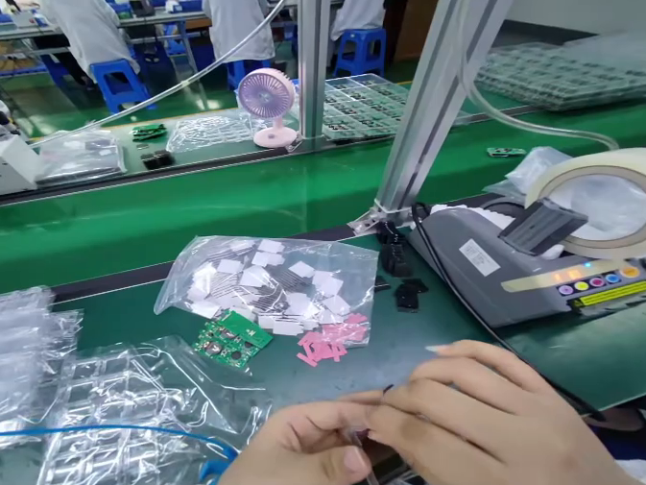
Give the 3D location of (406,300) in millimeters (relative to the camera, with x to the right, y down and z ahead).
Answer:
(109, 102, 423)

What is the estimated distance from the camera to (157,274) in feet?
1.564

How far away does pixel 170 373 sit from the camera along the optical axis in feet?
1.109

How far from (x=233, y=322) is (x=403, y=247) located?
0.942 feet

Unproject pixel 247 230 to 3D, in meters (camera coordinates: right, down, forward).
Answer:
(-0.297, -0.063, 1.163)

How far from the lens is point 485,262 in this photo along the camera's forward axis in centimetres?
36.5

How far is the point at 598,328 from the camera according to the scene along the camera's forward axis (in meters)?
0.424

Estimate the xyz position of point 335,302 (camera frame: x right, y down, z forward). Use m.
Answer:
(0.015, 0.106, 0.408)

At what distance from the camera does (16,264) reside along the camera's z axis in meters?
0.510

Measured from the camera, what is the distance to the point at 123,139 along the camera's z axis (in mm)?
757

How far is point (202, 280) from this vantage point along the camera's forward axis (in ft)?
1.331

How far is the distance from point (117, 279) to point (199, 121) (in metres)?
0.682

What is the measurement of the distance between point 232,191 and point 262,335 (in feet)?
2.011

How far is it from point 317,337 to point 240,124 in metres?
0.770

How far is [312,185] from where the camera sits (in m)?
0.834

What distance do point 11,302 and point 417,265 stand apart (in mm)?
549

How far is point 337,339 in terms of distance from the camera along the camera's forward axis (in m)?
0.376
